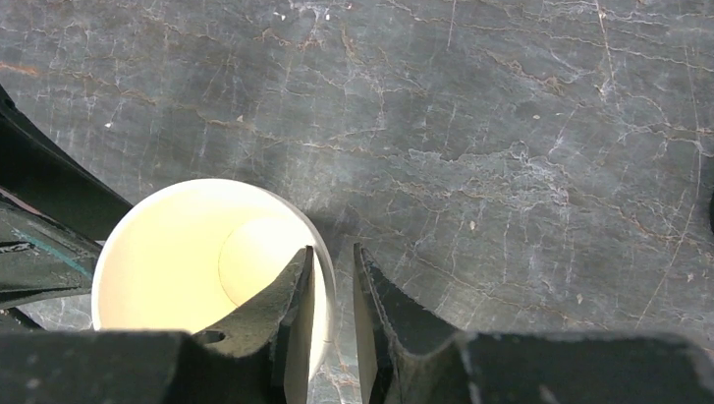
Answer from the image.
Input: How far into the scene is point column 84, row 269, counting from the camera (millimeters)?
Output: It's roughly 161 millimeters from the lens.
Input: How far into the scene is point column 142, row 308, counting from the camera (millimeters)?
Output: It's roughly 169 millimeters from the lens.
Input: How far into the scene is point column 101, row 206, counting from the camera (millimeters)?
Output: It's roughly 203 millimeters from the lens.
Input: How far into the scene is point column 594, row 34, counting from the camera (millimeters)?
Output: It's roughly 255 millimeters from the lens.
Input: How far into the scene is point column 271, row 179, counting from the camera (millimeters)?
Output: It's roughly 284 millimeters from the lens.
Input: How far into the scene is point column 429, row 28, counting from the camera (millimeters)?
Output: It's roughly 271 millimeters from the lens.
